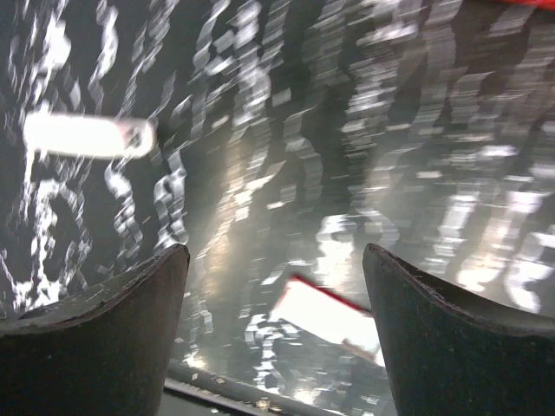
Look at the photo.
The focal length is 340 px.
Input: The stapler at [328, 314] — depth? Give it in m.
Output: Around 0.314 m.
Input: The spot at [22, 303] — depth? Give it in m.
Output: Around 0.379 m.
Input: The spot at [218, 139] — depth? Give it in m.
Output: Around 0.309 m.
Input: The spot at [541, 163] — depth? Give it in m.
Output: Around 0.273 m.
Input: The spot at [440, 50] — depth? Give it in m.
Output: Around 0.269 m.
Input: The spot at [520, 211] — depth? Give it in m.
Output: Around 0.283 m.
